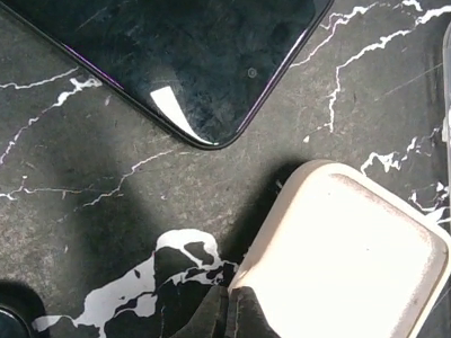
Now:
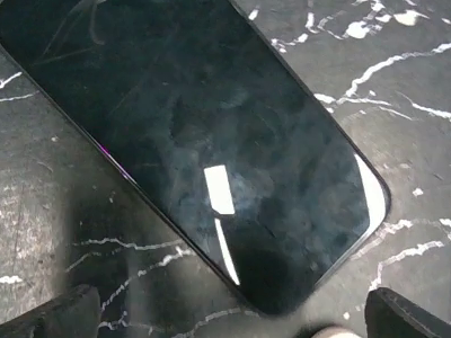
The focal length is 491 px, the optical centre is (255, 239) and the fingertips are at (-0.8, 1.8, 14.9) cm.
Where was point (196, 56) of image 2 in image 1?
out of view
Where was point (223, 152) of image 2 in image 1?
out of view
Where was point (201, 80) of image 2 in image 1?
out of view
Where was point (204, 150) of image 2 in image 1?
out of view
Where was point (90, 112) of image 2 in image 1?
out of view
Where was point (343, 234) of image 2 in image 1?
[282, 25]
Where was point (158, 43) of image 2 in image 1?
out of view
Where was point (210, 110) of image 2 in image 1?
out of view
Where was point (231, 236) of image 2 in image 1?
[137, 45]
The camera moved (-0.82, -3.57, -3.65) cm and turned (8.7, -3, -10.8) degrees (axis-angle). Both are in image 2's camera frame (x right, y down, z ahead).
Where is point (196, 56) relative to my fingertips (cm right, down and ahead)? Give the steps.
Match in image 1: out of view, so can't triangulate
Estimated depth ≈ 17.0 cm
Right of the camera = (x − centre x) × depth / focal length = (196 − 255) × 17.0 / 491 = -2.0 cm
Down from the camera = (y − centre y) × depth / focal length = (56 − 239) × 17.0 / 491 = -6.3 cm
Offset = (right, down, depth) − fingertips = (-2.0, -6.3, 17.0) − (-0.8, 1.8, 14.9) = (-1.2, -8.1, 2.1) cm
If I closed now, would that point be between the fingertips? no
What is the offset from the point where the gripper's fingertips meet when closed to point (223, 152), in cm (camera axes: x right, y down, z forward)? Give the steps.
Match in image 1: out of view, so can't triangulate
Estimated depth ≈ 17.5 cm
Right of the camera = (x − centre x) × depth / focal length = (223 − 255) × 17.5 / 491 = -1.1 cm
Down from the camera = (y − centre y) × depth / focal length = (152 − 239) × 17.5 / 491 = -3.1 cm
Offset = (right, down, depth) − fingertips = (-1.1, -3.1, 17.5) − (-0.8, 1.8, 14.9) = (-0.3, -4.9, 2.6) cm
If I closed now, would that point be between the fingertips? no
